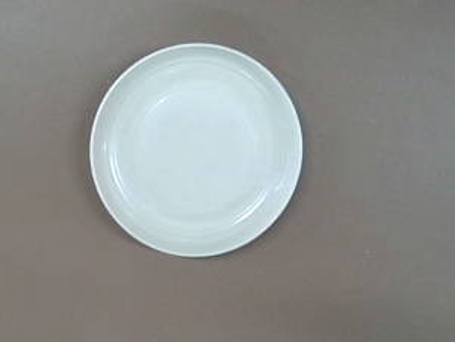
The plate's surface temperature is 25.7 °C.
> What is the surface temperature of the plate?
25.7 °C
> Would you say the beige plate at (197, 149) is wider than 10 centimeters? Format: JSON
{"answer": true}
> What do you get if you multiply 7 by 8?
56
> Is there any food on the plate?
no, it's empty
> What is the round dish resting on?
a plain brownish-grey surface
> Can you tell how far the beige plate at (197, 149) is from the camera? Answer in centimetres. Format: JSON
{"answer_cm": 57}
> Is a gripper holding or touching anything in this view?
no, no gripper is visible
